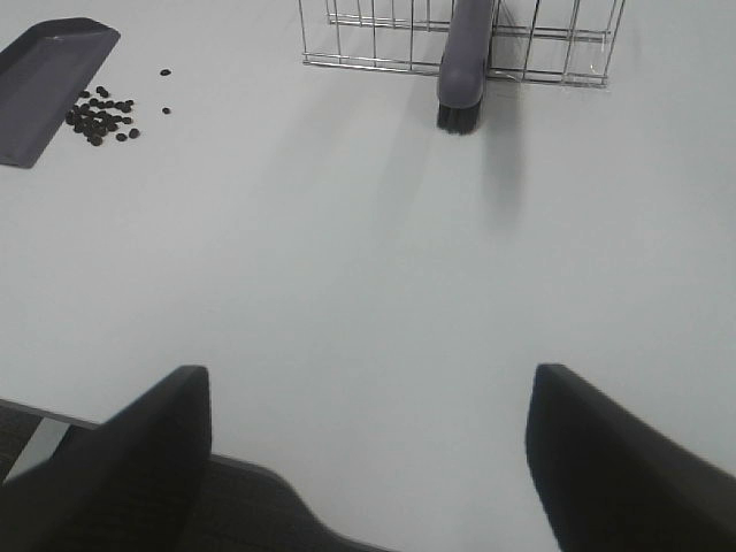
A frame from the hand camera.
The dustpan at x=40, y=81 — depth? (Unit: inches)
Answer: The dustpan at x=40, y=81 has a depth from the camera of 23.5 in.
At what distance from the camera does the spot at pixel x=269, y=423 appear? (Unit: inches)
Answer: The depth of the spot at pixel x=269, y=423 is 14.1 in.
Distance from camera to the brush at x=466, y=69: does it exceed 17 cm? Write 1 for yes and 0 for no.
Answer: 1
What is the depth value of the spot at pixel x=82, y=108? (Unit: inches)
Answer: The range from the camera to the spot at pixel x=82, y=108 is 22.1 in.
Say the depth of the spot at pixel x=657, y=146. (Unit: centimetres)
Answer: Seen from the camera, the spot at pixel x=657, y=146 lies at a depth of 48.9 cm.
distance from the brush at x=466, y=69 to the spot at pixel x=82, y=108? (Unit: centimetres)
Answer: The distance separating the brush at x=466, y=69 and the spot at pixel x=82, y=108 is roughly 40.0 cm.
